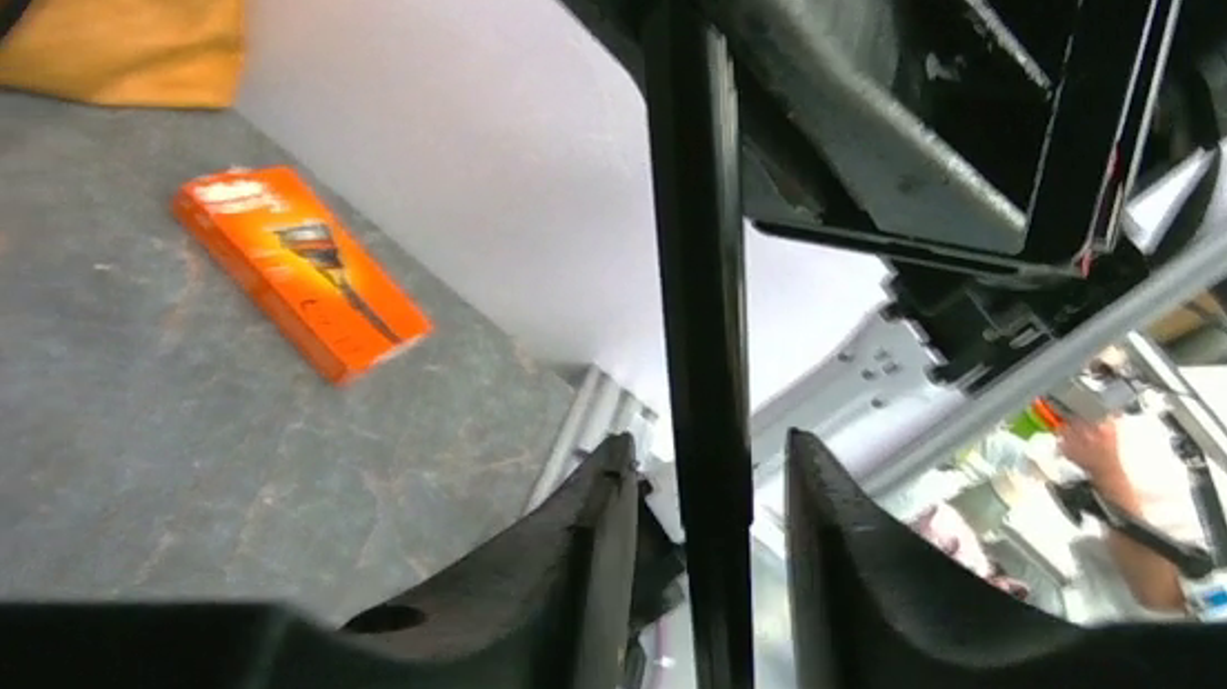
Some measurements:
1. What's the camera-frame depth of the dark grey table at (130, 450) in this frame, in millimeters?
488 mm
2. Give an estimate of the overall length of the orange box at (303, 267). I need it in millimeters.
185 mm
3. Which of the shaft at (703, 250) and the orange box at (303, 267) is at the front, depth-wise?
the shaft
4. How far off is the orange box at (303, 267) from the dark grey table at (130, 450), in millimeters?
195 mm
